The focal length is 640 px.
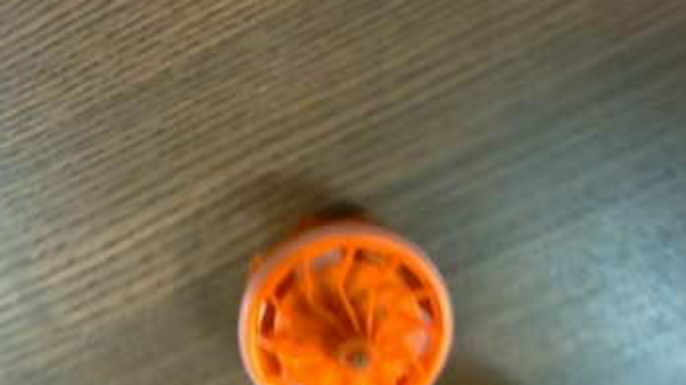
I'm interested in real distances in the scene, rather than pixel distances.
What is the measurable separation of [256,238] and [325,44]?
53 mm

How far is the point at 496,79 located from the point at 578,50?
0.90 inches

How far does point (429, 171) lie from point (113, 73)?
8.5cm

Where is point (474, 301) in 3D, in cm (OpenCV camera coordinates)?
(3.6, 3.0, 18.1)

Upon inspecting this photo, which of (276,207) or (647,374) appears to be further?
(647,374)

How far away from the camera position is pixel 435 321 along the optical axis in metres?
0.156

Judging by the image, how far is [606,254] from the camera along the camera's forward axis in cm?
18.4

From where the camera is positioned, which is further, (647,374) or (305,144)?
(647,374)

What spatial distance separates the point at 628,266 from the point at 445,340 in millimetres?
65

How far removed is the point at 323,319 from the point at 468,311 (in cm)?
5.1

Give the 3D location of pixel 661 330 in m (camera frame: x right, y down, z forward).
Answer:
(0.092, 0.040, 0.192)

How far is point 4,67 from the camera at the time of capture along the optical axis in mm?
151

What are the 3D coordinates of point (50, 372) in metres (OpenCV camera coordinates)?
(-0.080, 0.049, 0.168)

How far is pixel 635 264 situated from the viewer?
186mm

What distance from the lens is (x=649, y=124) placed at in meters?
0.178

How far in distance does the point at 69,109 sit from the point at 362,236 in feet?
0.261

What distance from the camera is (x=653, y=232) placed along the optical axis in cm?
18.5

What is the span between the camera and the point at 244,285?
0.171 metres

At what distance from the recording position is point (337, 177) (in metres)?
0.168

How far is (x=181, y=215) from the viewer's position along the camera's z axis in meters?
0.164
